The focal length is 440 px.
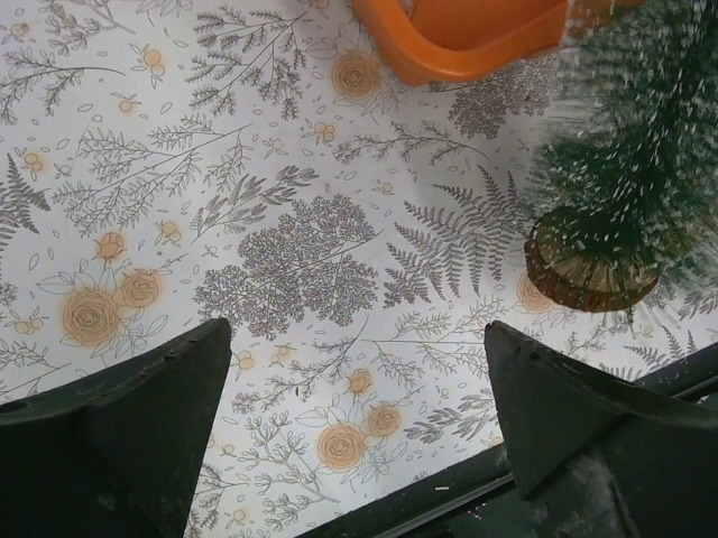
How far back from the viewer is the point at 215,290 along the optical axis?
34.3 centimetres

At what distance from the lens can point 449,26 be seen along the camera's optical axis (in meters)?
0.359

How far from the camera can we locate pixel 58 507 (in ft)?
0.219

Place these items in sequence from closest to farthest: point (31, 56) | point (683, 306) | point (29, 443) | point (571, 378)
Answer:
point (29, 443) < point (571, 378) < point (31, 56) < point (683, 306)

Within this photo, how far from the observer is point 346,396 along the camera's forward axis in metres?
0.359

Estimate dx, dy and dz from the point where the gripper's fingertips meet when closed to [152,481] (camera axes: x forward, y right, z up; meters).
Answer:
(-0.055, -0.043, -0.026)

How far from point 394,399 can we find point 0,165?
13.77 inches

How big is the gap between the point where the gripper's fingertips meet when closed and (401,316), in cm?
21.9

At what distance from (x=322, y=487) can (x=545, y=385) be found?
12.11 inches

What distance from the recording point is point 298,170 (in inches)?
13.78

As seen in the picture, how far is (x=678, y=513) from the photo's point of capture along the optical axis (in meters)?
0.062

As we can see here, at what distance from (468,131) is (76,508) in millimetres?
366

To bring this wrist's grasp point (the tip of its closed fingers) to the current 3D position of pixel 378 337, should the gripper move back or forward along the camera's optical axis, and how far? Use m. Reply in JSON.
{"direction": "forward", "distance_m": 0.213}

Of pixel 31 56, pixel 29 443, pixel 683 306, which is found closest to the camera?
pixel 29 443

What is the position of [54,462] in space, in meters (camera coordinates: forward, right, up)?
(0.064, -0.045, -0.028)

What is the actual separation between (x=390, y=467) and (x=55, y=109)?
38.5 cm

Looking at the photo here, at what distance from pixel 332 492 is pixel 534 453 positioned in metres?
0.295

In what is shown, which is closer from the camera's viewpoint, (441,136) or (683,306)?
(441,136)

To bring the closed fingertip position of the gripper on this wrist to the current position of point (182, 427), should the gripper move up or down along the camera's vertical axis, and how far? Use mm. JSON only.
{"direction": "down", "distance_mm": 20}

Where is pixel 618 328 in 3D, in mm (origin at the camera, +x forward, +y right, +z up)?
(395, 235, -51)

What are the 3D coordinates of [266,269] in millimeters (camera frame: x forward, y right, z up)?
(348, -75, 3)

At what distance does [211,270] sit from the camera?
342 millimetres

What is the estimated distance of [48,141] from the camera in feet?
1.059

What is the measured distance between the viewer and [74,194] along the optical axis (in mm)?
326

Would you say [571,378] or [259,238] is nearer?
[571,378]

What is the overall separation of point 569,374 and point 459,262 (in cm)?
28.0

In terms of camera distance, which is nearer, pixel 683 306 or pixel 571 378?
pixel 571 378
